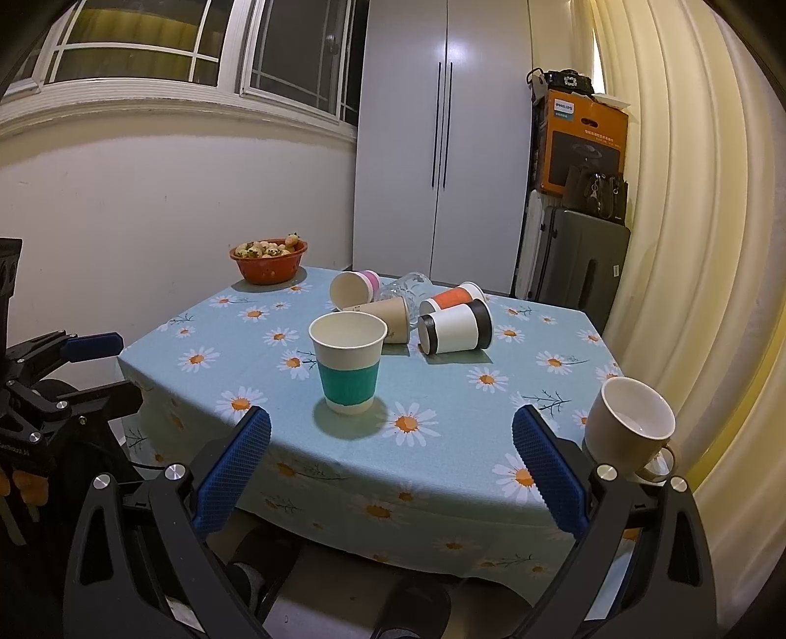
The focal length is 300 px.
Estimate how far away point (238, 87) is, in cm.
68.0
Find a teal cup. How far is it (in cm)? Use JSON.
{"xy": [342, 329], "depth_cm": 31.6}
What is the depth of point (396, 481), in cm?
23.9
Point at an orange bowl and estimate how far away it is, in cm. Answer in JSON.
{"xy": [260, 271], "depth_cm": 59.2}
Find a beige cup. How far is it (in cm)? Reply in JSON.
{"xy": [612, 440], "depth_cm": 20.9}
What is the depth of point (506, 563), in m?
0.255
